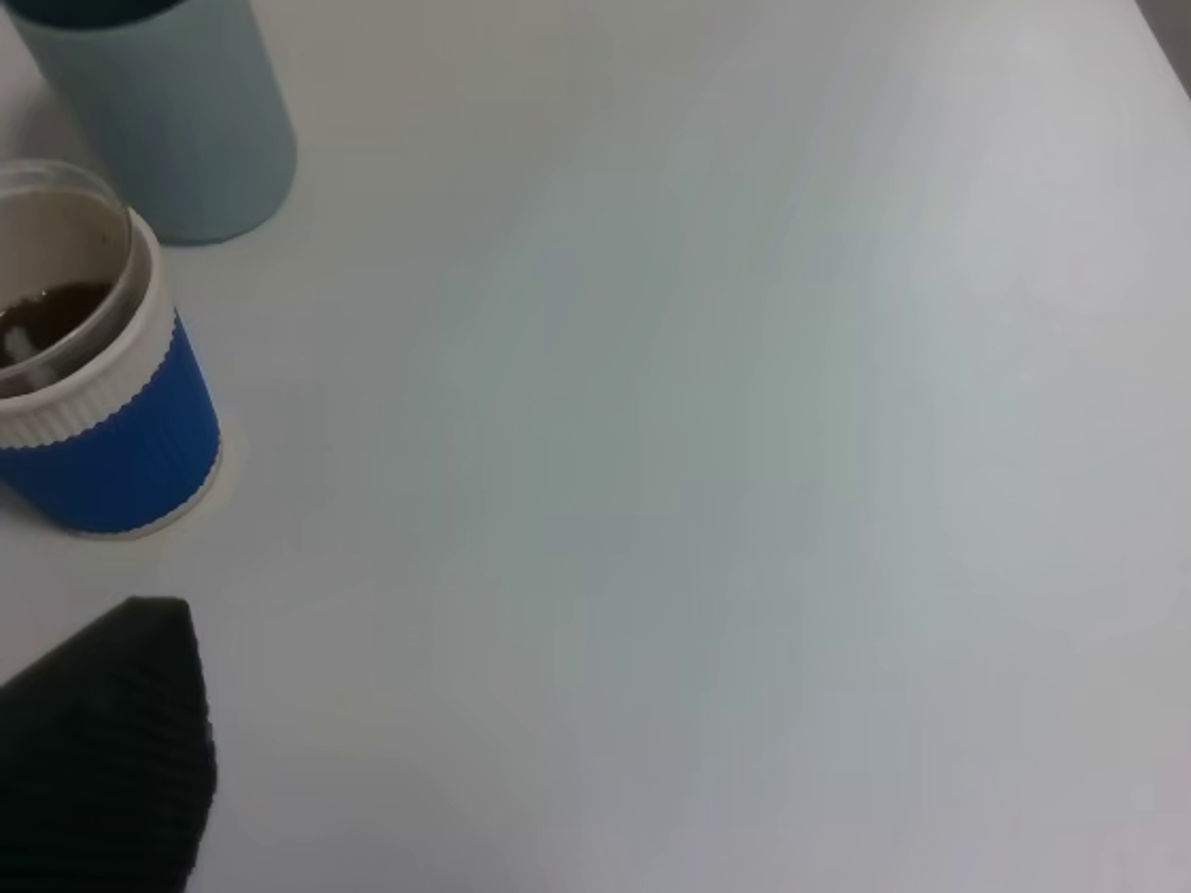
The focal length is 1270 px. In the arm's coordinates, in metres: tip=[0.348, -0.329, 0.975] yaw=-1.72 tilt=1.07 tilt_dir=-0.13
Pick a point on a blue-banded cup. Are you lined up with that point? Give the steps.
Blue-banded cup: pixel (98, 408)
Going straight down, the gripper lands: below the image
Error right in the image ≈ -0.157 m
Error up in the image ≈ 0.153 m
Image right, in the arm's axes = (cos(yaw), sin(yaw)) = (cos(-1.72), sin(-1.72)) = (-0.149, -0.989)
Image up, in the arm's axes = (-sin(yaw), cos(yaw)) = (0.989, -0.149)
Move = error right · image right + error up · image up = -0.157 · (-0.149, -0.989) + 0.153 · (0.989, -0.149) = (0.175, 0.132) m
Target = tip + move = (0.348, -0.329) + (0.175, 0.132) = (0.523, -0.197) m
Length of the move = √(0.175² + 0.132²) = 0.219 m
Lined up (within 0.02 m)? 0.219 ≥ 0.02, so no
